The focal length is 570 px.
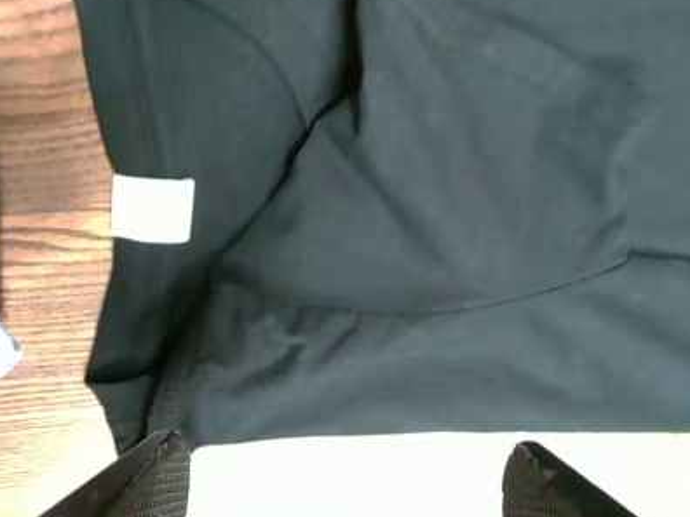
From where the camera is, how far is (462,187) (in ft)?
0.86

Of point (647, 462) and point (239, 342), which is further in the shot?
point (647, 462)

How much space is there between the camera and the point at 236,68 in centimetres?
23.0

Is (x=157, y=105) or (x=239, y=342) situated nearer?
(x=157, y=105)

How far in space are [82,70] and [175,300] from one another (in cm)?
10.4

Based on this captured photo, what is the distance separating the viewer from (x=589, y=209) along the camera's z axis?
275mm

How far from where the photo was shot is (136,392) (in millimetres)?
268

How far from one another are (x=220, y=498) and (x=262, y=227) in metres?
0.15

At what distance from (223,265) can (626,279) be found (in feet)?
0.67

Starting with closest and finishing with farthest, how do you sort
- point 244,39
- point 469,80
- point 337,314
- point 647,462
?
point 244,39, point 469,80, point 337,314, point 647,462

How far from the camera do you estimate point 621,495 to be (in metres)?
0.36

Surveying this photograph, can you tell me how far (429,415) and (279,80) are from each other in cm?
18.5

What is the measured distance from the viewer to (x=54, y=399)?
0.27m

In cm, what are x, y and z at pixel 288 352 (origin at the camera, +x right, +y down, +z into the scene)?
(-2.7, 4.5, 27.1)

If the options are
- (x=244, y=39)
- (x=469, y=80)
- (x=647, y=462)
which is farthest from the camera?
(x=647, y=462)

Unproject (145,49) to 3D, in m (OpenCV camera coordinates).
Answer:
(-0.079, -0.083, 0.223)

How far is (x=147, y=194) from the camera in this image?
242mm

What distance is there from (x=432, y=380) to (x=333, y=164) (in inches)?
4.88

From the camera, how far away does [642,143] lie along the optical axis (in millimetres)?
269

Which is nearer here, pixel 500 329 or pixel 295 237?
pixel 295 237

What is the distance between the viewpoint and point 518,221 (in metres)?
0.27

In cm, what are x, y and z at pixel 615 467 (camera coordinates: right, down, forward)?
(16.8, 13.0, 34.7)

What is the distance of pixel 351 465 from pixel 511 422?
0.09 meters
